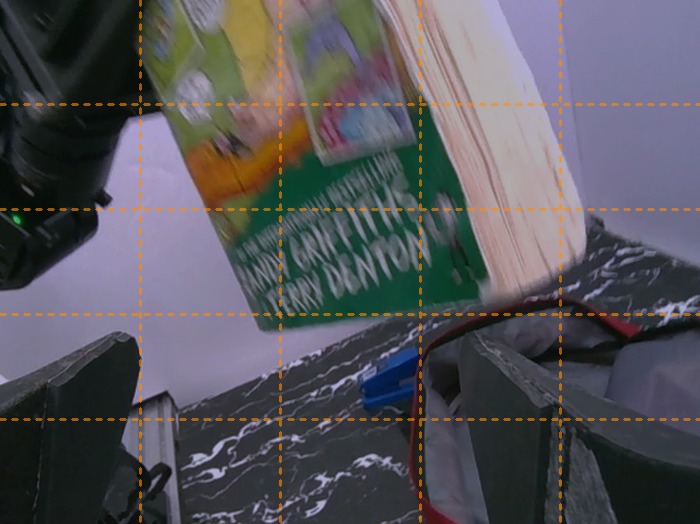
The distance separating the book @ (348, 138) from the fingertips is 5.7 centimeters.
